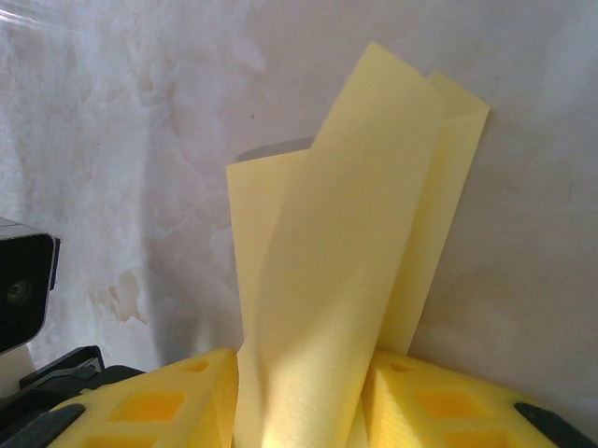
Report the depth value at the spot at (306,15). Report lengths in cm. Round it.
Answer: roughly 10 cm
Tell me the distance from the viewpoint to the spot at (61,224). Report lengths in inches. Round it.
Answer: roughly 10 in
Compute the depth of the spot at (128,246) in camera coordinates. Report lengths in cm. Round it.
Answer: roughly 19 cm
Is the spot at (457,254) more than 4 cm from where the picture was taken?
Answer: yes
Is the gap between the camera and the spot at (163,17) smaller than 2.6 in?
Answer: no
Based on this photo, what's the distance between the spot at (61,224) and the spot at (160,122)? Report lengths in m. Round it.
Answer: roughly 0.16 m
